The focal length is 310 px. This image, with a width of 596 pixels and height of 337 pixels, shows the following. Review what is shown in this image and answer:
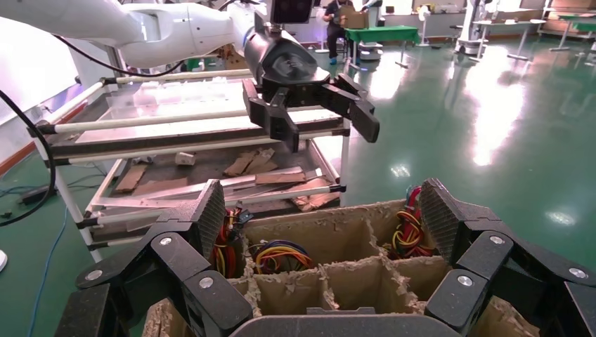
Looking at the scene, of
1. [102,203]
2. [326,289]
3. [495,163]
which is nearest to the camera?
[326,289]

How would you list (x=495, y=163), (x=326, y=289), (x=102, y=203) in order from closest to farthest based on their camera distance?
(x=326, y=289), (x=102, y=203), (x=495, y=163)

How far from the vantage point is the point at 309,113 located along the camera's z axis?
4.091 feet

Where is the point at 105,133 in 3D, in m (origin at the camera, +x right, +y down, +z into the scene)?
(-0.699, -0.137, 1.095)

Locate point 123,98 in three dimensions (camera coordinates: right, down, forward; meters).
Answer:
(-0.800, -0.332, 1.378)

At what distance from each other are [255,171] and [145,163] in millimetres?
633

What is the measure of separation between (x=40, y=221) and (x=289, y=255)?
2268 millimetres

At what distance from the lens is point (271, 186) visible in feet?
4.90

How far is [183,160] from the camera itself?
166.3 cm

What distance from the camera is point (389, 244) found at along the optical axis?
512 millimetres

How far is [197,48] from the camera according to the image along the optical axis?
0.56 m

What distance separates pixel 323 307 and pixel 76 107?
54.52 inches

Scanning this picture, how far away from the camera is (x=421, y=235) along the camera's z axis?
1.567 feet

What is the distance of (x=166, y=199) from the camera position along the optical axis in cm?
139.7

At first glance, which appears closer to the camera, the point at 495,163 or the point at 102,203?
the point at 102,203

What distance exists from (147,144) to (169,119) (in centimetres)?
11.9

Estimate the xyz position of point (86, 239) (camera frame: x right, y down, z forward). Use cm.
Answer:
(-84.2, 26.6, 120.0)

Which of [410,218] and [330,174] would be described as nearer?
[410,218]

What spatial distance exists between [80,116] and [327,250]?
127.1 centimetres

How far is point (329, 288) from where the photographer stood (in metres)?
0.39

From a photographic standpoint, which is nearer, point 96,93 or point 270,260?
point 270,260

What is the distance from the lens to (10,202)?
2.13 meters

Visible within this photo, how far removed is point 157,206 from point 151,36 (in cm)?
94.7
